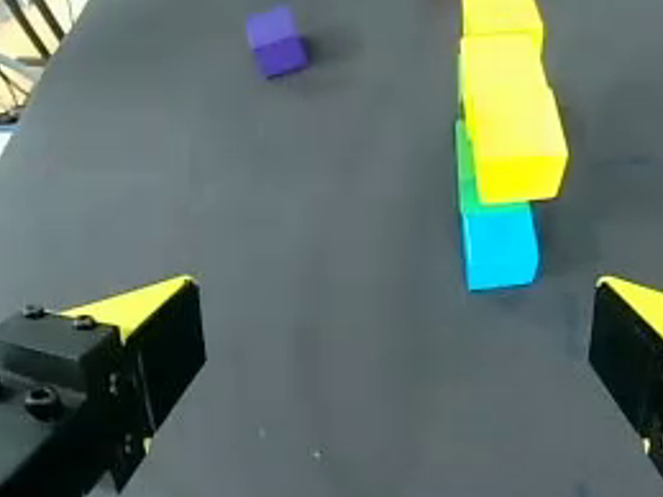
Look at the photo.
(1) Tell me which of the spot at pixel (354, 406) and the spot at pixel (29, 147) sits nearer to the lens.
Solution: The spot at pixel (354, 406).
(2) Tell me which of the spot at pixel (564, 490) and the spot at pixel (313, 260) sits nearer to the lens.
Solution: The spot at pixel (564, 490).
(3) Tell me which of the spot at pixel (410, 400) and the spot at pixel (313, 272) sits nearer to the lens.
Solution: The spot at pixel (410, 400).
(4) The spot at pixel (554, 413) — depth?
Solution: Around 8.4 inches.
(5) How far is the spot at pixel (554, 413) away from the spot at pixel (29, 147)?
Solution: Around 14.6 inches.
